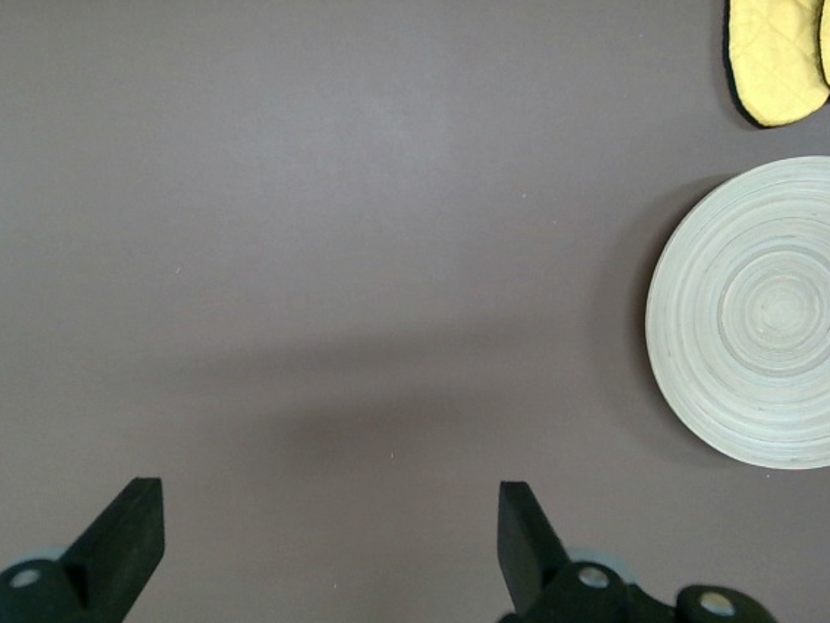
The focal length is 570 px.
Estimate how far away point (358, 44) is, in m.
0.535
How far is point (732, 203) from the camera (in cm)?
52.7
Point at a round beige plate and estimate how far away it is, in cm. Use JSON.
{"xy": [741, 296], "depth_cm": 54.6}
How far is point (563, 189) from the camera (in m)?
0.549
